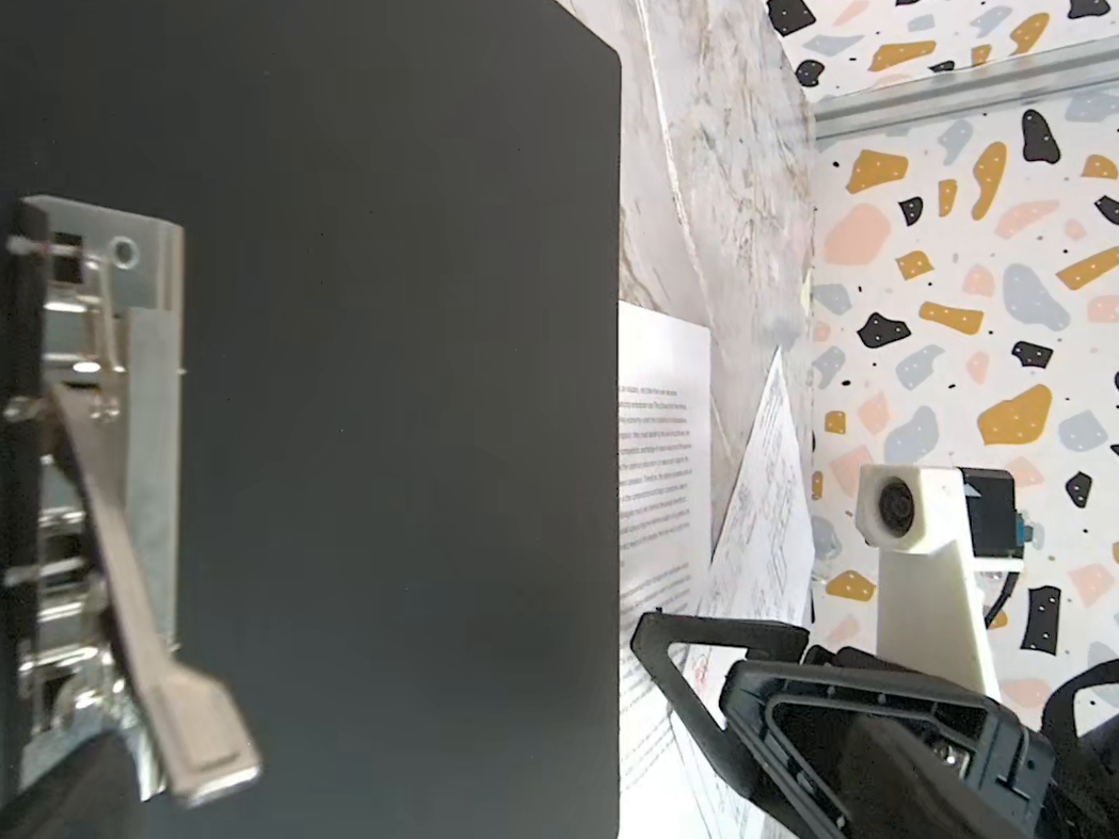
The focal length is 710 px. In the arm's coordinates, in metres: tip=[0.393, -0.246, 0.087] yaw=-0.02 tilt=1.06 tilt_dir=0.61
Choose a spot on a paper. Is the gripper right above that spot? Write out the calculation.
Paper: pixel (760, 570)
Going straight down, the gripper lands at: (168, 677)
Gap right in the image ≈ 0.434 m
Gap up in the image ≈ -0.048 m, ignoring height (the point only appears above the landing spot because of the viewpoint)
Image right, in the arm's axes = (cos(yaw), sin(yaw)) = (cos(-0.02), sin(-0.02)) = (1.000, -0.020)
Image up, in the arm's axes = (-sin(yaw), cos(yaw)) = (0.020, 1.000)
Move = gap right * image right + gap up * image up = 0.434 * (1.000, -0.020) + (-0.048) * (0.020, 1.000) = (0.433, -0.057) m
Target = tip + move = (0.393, -0.246) + (0.433, -0.057) = (0.826, -0.303) m
Distance to move = sqrt(0.433^2 + (-0.057)^2) = 0.437 m
Lined up (within 0.02 m)? 0.437 >= 0.02, so no
